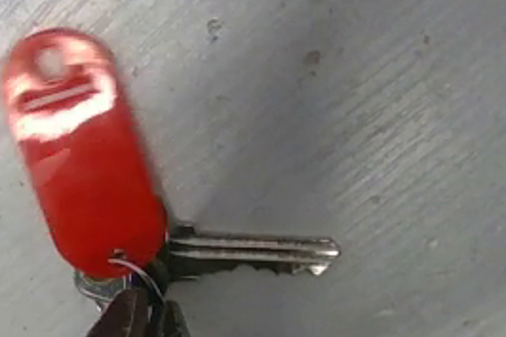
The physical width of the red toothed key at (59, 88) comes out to 2.2 cm.
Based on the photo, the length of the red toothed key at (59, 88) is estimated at 4.8 cm.
